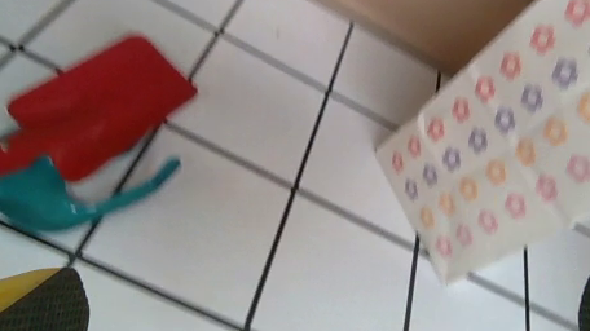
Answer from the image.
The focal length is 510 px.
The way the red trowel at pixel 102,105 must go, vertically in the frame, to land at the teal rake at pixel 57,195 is down.
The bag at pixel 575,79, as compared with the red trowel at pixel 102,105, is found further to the right in the image.
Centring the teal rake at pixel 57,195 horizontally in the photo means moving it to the right.
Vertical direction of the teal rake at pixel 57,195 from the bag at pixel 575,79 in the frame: down
